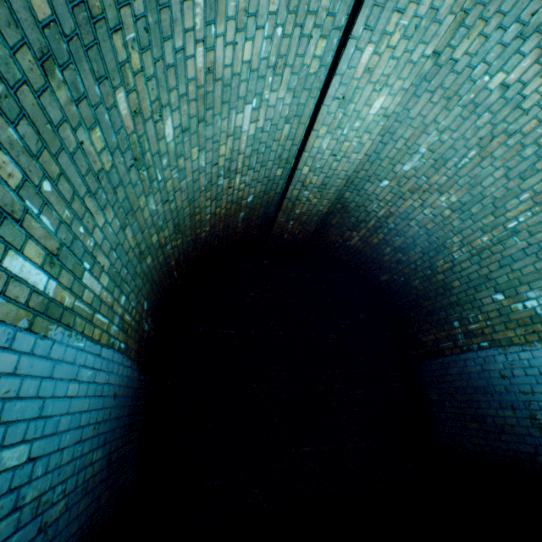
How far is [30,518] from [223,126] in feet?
10.0

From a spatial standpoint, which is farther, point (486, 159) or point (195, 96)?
point (486, 159)

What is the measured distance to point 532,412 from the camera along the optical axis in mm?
3195

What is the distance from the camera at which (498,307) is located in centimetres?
357

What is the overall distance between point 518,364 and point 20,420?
4716 mm

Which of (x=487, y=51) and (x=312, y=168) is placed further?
(x=312, y=168)

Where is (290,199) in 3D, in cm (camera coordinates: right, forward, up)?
(30, 430, 113)

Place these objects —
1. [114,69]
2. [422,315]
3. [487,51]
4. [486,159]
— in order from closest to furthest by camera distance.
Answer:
1. [114,69]
2. [487,51]
3. [486,159]
4. [422,315]

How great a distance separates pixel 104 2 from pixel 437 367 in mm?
5593

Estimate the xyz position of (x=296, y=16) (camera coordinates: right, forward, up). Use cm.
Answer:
(21, 216, 203)

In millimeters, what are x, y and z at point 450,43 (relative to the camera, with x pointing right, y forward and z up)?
(1643, 2486, 2086)

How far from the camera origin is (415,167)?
3.60 metres

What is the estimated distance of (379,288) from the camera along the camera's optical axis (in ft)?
18.3

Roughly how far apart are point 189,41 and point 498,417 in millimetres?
5245

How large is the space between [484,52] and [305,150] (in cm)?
185

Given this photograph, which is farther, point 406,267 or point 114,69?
point 406,267

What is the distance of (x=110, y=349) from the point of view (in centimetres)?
226

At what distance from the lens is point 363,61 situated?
252 cm

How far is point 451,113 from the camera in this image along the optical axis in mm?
2953

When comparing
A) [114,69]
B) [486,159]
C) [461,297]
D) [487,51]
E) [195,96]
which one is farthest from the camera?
[461,297]

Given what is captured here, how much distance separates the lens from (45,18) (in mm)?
1038

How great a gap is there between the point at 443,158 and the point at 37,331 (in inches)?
165

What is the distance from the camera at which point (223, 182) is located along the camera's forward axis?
3430 mm
